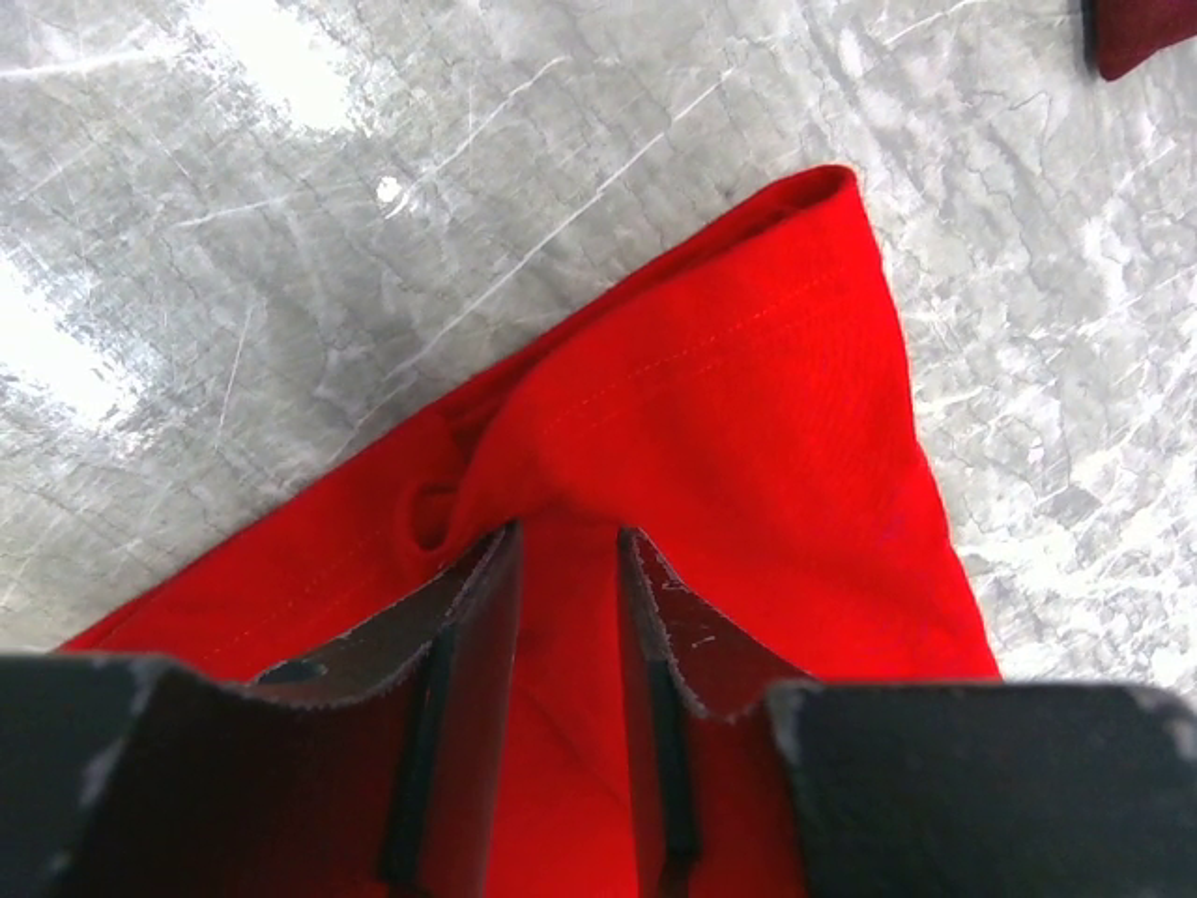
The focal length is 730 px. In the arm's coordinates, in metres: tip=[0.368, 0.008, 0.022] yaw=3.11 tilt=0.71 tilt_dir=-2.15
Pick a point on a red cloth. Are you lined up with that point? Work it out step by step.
Red cloth: at (721, 406)
Going straight down, the gripper lands at: (554, 528)
Offset right in the picture: about 0.037 m
Offset up in the picture: about 0.024 m
Picture right, in the arm's axes = (cos(yaw), sin(yaw)) = (cos(3.11), sin(3.11)) = (-1.000, 0.032)
Picture up, in the arm's axes = (-sin(yaw), cos(yaw)) = (-0.032, -1.000)
Move = offset right * picture right + offset up * picture up = 0.037 * (-1.000, 0.032) + 0.024 * (-0.032, -1.000) = (-0.038, -0.023) m
New position = tip + move = (0.368, 0.008) + (-0.038, -0.023) = (0.330, -0.015) m
Distance to move = sqrt((-0.038)^2 + (-0.023)^2) = 0.044 m
Lined up (within 0.02 m)? 0.044 >= 0.02, so no
